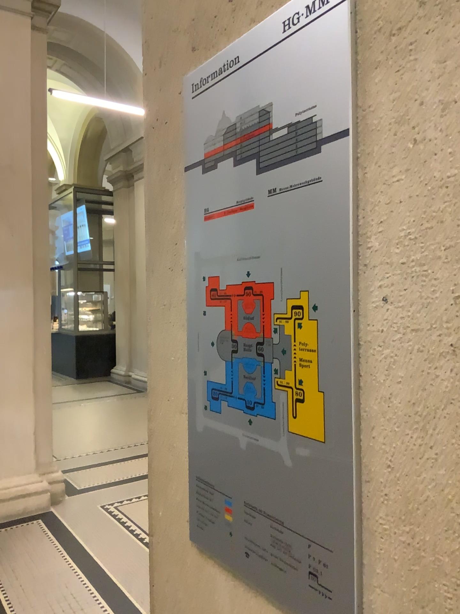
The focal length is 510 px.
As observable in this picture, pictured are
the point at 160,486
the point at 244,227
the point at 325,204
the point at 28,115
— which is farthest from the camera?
the point at 28,115

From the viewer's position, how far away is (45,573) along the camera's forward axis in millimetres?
3074

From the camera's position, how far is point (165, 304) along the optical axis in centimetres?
110

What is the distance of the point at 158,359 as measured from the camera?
1.12m

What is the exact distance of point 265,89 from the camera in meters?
0.79

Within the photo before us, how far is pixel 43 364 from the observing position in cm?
415

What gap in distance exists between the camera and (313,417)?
71cm

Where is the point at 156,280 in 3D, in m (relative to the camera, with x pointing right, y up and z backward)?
(-0.16, 0.04, -1.13)

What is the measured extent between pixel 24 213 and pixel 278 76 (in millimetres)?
3694

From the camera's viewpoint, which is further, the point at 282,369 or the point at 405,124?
the point at 282,369

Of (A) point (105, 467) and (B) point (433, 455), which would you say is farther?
(A) point (105, 467)

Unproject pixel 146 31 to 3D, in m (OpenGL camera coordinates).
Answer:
(-0.19, 0.61, -1.16)

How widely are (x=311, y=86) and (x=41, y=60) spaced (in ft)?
13.9

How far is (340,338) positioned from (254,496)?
12.9 inches

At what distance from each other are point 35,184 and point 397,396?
4041 mm

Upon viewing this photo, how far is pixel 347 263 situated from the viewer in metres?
0.67

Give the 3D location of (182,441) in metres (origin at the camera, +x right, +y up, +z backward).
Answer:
(-0.10, -0.29, -1.04)

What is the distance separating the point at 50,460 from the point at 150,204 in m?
3.71

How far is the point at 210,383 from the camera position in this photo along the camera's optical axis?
93cm

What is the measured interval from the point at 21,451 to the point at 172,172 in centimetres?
368

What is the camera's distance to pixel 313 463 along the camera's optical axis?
2.35 ft

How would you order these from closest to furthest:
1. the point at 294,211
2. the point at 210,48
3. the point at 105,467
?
the point at 294,211, the point at 210,48, the point at 105,467

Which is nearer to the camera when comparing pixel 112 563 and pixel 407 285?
pixel 407 285
